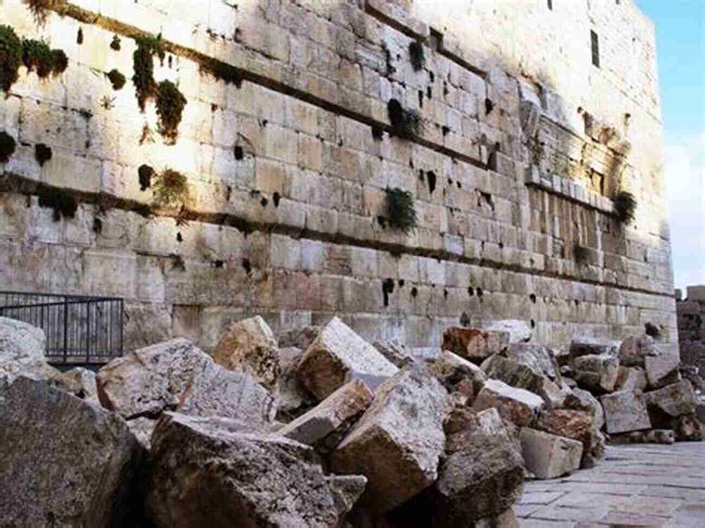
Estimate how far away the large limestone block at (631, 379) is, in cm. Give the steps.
Edge pixels: (616, 383), (647, 383)
True size ~ 31.6 cm
Size in pixels = 647 - 616 = 31 px
Focal length ~ 810 px
Distance = focal length * true size / size in pixels = 810 * 31.6 / 31 = 825.7 cm
